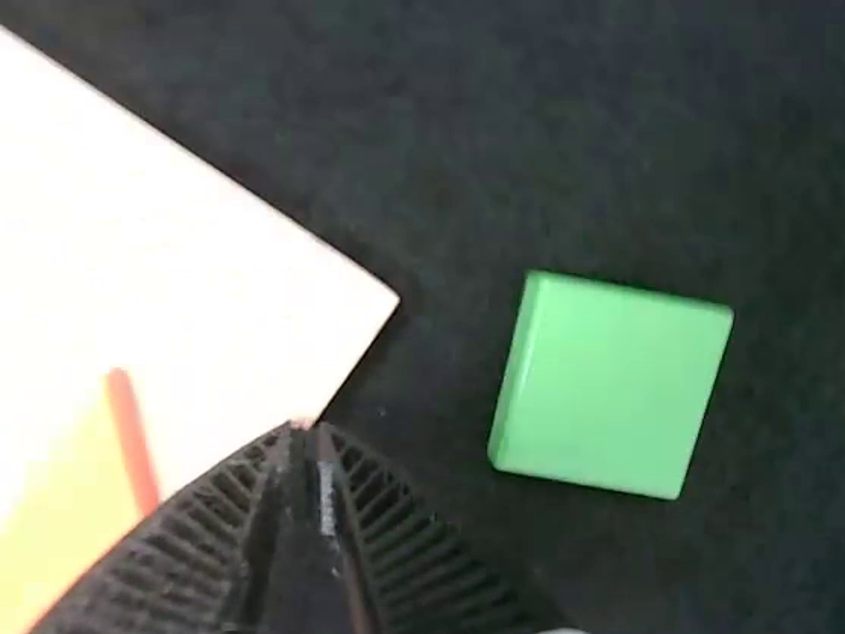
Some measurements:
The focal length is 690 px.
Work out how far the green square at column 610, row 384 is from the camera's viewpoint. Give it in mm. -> About 125 millimeters from the camera.
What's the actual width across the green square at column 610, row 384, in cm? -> Just about 3.7 centimeters.
